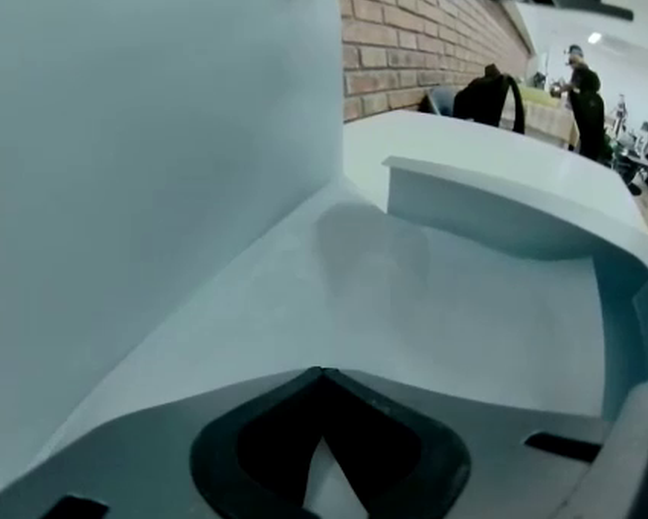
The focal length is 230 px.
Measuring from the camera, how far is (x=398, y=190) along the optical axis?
16.6cm

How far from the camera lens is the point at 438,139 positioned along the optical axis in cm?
38.3

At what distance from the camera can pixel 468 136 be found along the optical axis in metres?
0.393

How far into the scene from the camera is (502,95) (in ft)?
1.622

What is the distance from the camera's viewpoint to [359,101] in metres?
0.497

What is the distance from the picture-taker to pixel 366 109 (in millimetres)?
524

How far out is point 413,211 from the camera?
172mm

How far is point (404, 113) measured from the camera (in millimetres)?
558

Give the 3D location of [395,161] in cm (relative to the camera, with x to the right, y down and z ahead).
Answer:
(5.3, -7.3, 16.0)

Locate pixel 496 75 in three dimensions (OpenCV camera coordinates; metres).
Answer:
(0.522, -0.548, 0.485)

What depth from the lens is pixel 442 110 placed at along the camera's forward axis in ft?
2.118

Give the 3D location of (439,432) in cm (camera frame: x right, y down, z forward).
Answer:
(3.3, 4.8, 5.2)
